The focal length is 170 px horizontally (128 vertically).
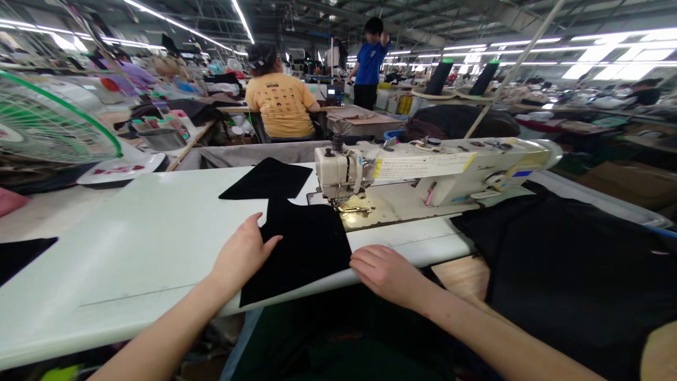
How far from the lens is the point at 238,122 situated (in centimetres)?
153.0

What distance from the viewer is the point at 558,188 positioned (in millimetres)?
1019

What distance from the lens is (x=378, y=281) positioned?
26.1 cm

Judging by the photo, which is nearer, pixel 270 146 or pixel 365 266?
pixel 365 266

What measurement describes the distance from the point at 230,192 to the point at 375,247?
0.426 metres

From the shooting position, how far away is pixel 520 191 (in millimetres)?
537

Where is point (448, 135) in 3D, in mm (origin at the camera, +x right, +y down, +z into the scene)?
(542, -360, 815)

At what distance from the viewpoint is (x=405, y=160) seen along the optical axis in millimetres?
302

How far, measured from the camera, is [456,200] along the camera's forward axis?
46.3cm

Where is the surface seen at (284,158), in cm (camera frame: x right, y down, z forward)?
(-31.6, -25.4, 102.4)

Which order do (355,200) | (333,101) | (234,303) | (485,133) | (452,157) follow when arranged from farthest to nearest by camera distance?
(333,101), (485,133), (355,200), (452,157), (234,303)

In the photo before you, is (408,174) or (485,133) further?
(485,133)

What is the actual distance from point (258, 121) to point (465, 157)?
203.2 cm

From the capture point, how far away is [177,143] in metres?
0.870

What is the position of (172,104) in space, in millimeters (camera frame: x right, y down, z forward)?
(-1033, -714, 1110)

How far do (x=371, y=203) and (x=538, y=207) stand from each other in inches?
15.73

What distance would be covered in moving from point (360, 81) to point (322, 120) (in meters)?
1.256

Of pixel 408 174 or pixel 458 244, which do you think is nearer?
pixel 408 174

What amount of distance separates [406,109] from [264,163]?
4.820 m

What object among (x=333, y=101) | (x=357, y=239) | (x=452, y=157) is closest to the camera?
(x=452, y=157)

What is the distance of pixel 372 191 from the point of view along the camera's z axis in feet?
1.732

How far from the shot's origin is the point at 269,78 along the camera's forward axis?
45.43 inches

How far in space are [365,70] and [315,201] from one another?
3.020 meters
